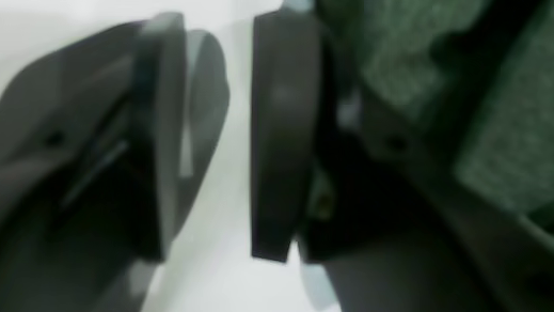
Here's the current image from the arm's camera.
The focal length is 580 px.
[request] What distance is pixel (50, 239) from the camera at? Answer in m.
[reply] The depth of pixel (50, 239) is 0.074 metres.
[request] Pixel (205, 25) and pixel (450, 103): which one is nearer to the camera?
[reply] Looking at pixel (205, 25) and pixel (450, 103), the camera sits closer to pixel (205, 25).
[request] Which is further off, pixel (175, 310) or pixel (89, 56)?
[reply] Measured from the camera, the farther of pixel (175, 310) and pixel (89, 56) is pixel (175, 310).
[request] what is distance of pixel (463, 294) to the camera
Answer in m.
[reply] Pixel (463, 294) sits 0.069 metres from the camera.
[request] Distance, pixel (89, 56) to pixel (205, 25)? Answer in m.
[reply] Between pixel (89, 56) and pixel (205, 25), the distance is 0.026 metres.
